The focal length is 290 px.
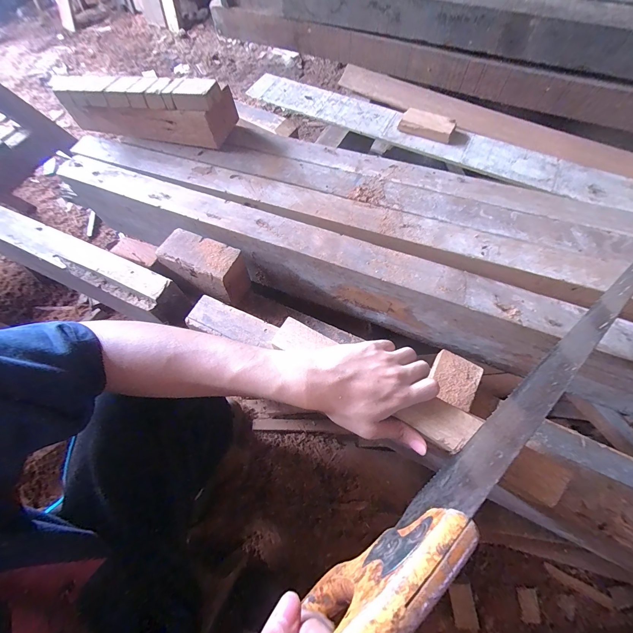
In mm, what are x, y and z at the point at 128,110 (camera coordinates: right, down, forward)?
(-307, -337, 481)

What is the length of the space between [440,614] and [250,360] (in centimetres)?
63.9

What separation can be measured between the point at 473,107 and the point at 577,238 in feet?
2.013

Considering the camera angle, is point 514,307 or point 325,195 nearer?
point 514,307

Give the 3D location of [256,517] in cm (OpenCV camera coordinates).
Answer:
(-12.4, 41.5, 60.8)

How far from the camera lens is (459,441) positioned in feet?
0.901

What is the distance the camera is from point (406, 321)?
17.86 inches

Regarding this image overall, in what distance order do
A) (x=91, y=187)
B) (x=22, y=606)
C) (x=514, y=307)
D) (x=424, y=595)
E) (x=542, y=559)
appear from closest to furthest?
(x=424, y=595) < (x=22, y=606) < (x=514, y=307) < (x=91, y=187) < (x=542, y=559)

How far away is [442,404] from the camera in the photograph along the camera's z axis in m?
0.289

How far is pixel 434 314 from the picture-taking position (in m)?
0.406

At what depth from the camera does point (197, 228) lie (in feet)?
1.515

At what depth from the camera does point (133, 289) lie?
1.312ft

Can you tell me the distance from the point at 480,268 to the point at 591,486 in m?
0.257

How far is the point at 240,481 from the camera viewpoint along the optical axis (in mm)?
635

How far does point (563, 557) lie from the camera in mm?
552

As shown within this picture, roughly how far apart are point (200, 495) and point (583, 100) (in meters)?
1.262

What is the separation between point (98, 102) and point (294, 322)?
1.696 ft

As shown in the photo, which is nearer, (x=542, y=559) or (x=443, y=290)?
(x=443, y=290)

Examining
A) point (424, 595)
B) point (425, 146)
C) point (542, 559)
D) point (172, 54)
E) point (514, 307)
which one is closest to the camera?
point (424, 595)

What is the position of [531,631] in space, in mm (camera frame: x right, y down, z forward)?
(379, 556, 520)

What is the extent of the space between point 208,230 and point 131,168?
201 mm

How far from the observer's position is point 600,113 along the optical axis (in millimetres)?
713

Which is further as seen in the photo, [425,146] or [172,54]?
[172,54]
